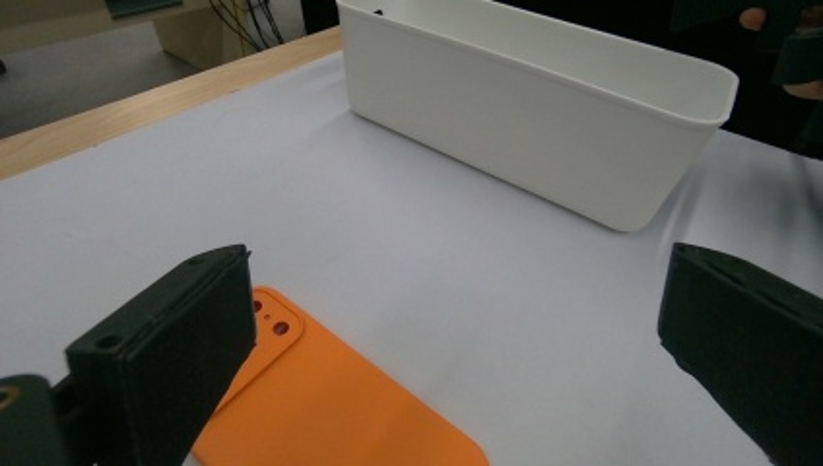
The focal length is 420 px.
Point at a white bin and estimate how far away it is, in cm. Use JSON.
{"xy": [581, 111], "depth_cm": 25.3}
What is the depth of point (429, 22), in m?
0.379
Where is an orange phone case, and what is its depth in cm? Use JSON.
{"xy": [313, 410], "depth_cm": 18.3}
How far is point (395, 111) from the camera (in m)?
0.343
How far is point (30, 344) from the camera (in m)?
0.207
